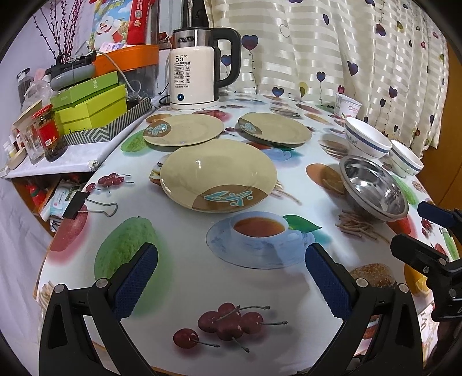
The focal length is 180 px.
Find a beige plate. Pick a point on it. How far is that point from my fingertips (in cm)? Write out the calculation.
Where the fingertips would meet: pixel (229, 240), depth ≈ 13.1 cm
Beige plate: pixel (223, 175), depth ≈ 22.9 cm
Forward = object depth - fingertip depth = 22.9 - 13.1 = 9.8 cm
Right of the fingertips ≈ -0.7 cm
Down from the fingertips ≈ -5.8 cm
Distance = sqrt(forward^2 + right^2 + down^2) = sqrt(9.8^2 + (-0.7)^2 + (-5.8)^2) = 11.4 cm
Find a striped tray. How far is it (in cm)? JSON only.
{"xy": [103, 133], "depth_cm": 29.8}
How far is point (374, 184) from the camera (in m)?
0.220
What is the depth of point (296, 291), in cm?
12.9
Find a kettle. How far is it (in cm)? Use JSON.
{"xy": [196, 82], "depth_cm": 38.7}
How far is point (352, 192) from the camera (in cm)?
17.4
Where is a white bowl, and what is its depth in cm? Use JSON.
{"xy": [366, 141], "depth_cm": 23.1}
